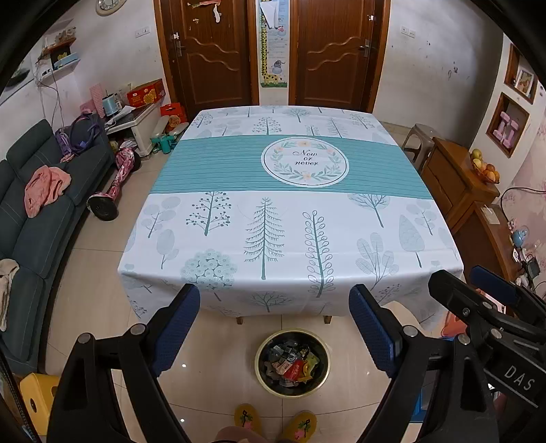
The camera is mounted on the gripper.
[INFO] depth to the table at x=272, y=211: 378 millimetres
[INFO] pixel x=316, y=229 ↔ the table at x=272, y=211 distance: 84 millimetres
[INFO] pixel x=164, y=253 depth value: 324 millimetres
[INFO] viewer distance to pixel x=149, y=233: 349 millimetres
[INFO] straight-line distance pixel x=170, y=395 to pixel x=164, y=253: 809 millimetres
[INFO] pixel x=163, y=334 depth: 70 millimetres
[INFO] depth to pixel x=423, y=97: 1668 millimetres
